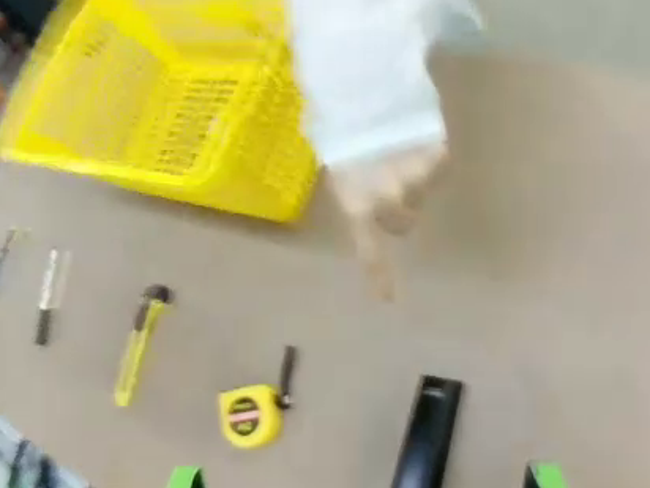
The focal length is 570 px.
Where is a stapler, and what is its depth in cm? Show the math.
Location: (426, 442)
Endpoints: (404, 439), (448, 450)
Size in pixels = sqrt((448 - 404)^2 + (450 - 439)^2) = 45 px
Real size ≈ 3.8 cm
Depth = focal length * real size / size in pixels = 570 * 3.8 / 45 = 48.1 cm
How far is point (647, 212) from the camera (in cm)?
46.9
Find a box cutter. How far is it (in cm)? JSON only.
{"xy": [141, 348], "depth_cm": 62.6}
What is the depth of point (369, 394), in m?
0.524
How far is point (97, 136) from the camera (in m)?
0.648
